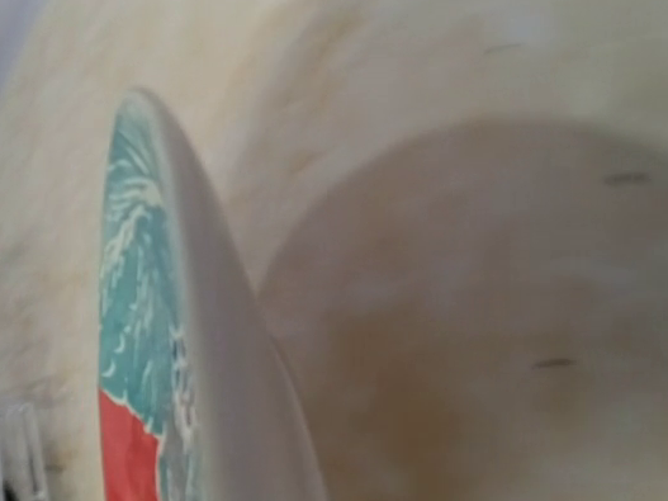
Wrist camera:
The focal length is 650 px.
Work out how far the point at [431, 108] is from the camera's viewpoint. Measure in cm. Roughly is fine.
19 centimeters.
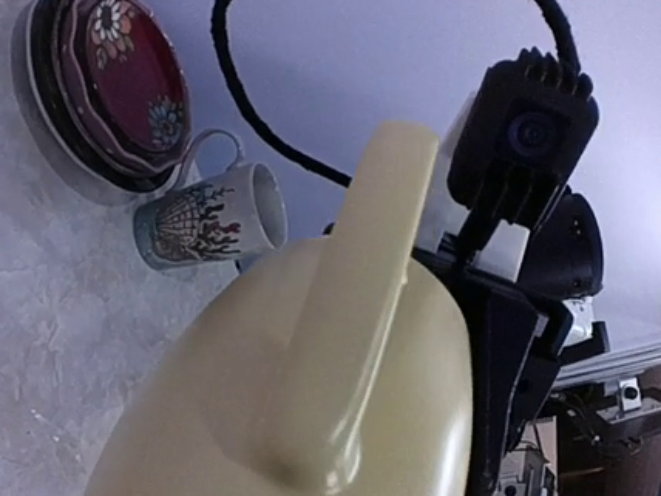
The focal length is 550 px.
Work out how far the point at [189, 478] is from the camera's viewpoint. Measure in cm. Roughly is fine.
6 centimeters.
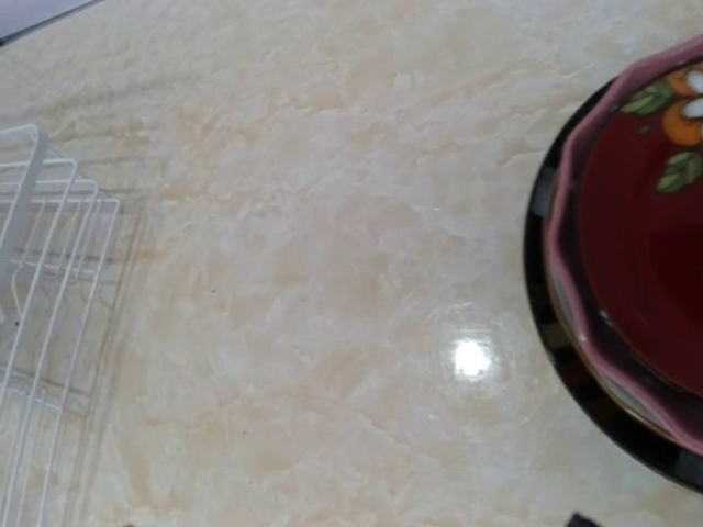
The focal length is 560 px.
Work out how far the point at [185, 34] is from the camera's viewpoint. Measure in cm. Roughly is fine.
50 centimeters.
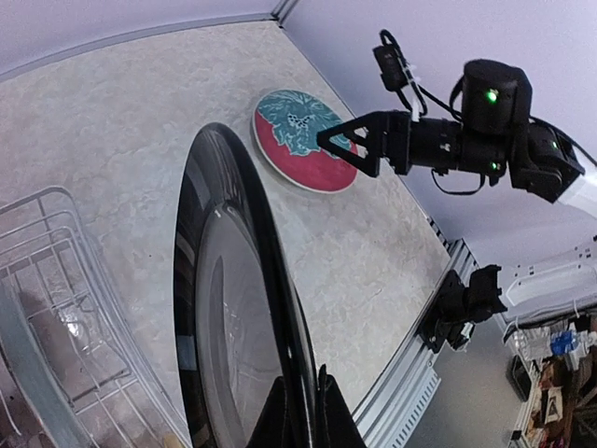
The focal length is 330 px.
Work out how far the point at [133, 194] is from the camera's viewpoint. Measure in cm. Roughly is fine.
38 centimeters.
